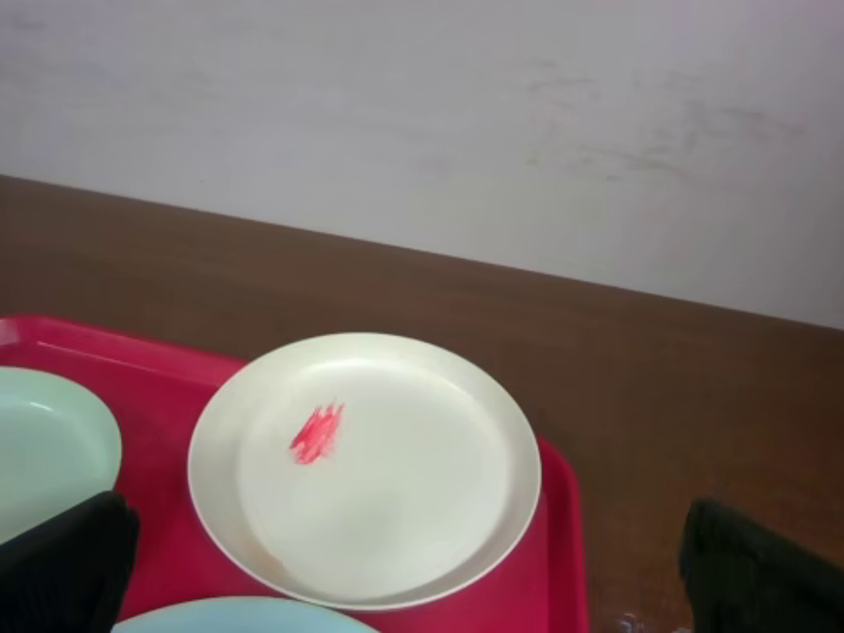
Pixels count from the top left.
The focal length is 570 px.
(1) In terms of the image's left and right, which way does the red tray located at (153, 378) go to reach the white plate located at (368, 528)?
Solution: right
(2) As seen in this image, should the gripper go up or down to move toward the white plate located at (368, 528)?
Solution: down
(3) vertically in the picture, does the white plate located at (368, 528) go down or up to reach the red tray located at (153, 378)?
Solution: up
